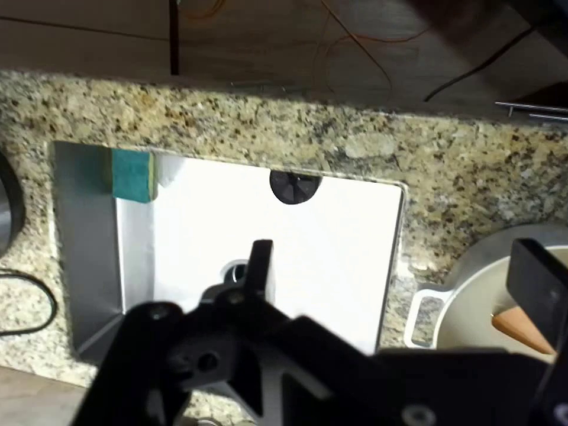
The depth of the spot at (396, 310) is 0.582 m.
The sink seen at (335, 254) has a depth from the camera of 0.760 m.
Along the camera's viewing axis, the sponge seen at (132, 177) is 0.791 m out.
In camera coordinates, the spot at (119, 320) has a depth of 0.900 m.
